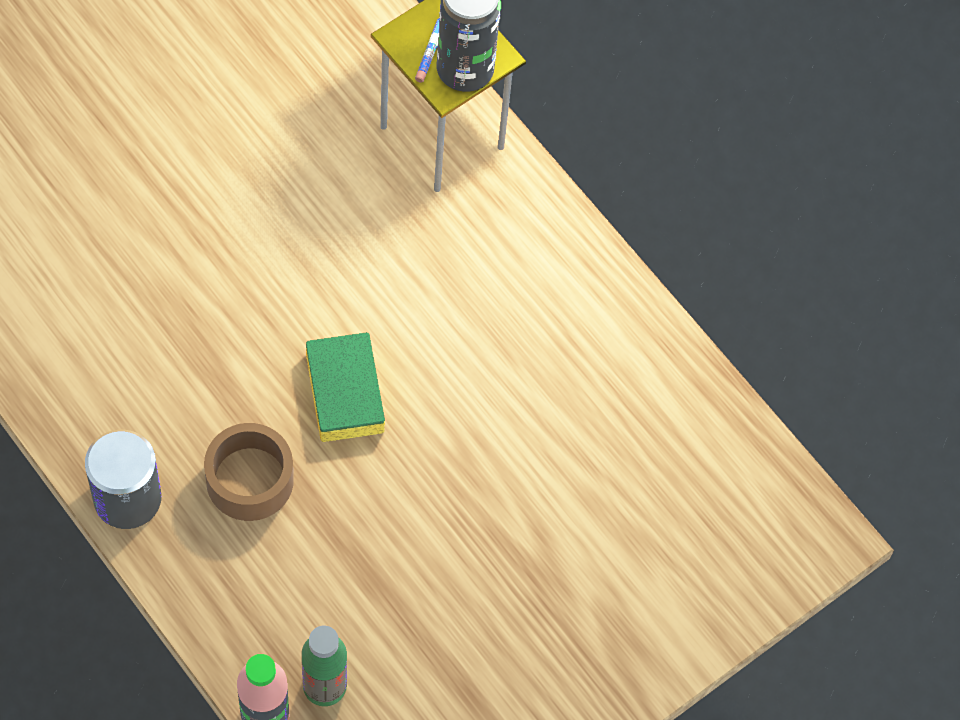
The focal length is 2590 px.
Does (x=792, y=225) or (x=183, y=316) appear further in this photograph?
(x=792, y=225)

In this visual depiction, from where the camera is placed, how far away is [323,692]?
269.5 centimetres

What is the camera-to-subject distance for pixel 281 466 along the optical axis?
2.852 m

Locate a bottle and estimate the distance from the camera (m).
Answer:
[324, 667], 2.635 m

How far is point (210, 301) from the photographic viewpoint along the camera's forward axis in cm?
293.4

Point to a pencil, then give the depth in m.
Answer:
[428,54], 2.841 m

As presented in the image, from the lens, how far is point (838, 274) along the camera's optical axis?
12.854 feet

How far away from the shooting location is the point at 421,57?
2850 mm

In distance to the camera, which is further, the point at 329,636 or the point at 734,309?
the point at 734,309

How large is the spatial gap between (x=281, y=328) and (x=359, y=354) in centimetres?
10.6

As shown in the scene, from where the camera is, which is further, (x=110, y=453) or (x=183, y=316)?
(x=183, y=316)

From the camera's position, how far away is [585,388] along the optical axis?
9.546 ft

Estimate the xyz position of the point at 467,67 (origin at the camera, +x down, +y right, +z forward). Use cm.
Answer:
(-31.4, -1.3, 278.2)

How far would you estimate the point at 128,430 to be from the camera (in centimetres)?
274.7

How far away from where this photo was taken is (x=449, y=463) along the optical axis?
2.864 meters

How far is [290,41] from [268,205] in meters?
0.223

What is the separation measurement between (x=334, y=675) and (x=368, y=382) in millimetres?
366

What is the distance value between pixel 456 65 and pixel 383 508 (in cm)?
48.9

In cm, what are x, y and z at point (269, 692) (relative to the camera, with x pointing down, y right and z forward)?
(33.5, -21.2, 260.9)
